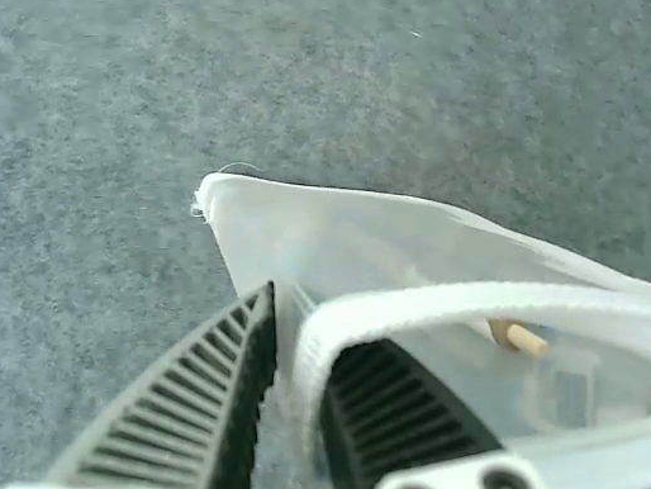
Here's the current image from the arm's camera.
How far from the camera would you say the pouch wall at (355, 241) is? Give it in meters. Just the number. -> 0.278
Tell me which of the surface at (646, 470) and the surface at (71, 364) is more distant from the lens. -> surface at (71, 364)
Depth reading at the surface at (256, 332)? Give it in meters. Just the number. -> 0.121
Report the depth value at the surface at (269, 9). Give it in meters. Just the number. -> 0.303
Checking: how far is the surface at (493, 389) from my camera right now? Give it in meters. Just the number. -> 0.284
Is the surface at (72, 247) in excess of 0.2 m from the lens? -> yes
At what distance from the camera does the surface at (71, 381) appear? Give it in meters. Just the number. -> 0.282
